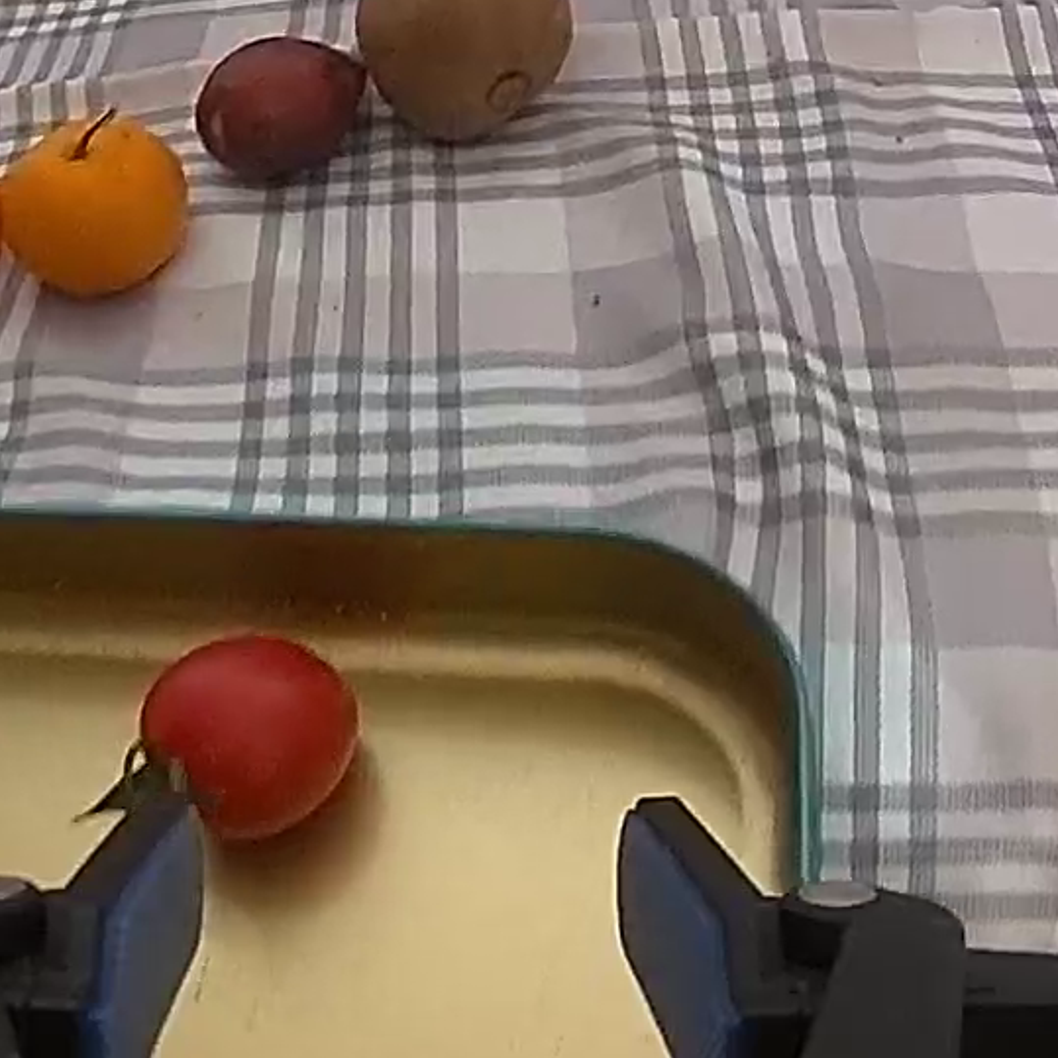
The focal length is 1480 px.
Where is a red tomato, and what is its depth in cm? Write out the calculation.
Pixel: (256, 719)
Opposite edges: (192, 650), (320, 807)
Size in pixels = sqrt((320 - 192)**2 + (807 - 650)**2) = 203 px
True size ~ 3.4 cm
Distance = focal length * true size / size in pixels = 1480 * 3.4 / 203 = 24.8 cm
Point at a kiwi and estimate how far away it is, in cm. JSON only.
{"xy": [462, 10], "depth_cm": 34.1}
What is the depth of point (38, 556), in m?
0.28
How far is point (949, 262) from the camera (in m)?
0.32
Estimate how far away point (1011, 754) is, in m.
0.25
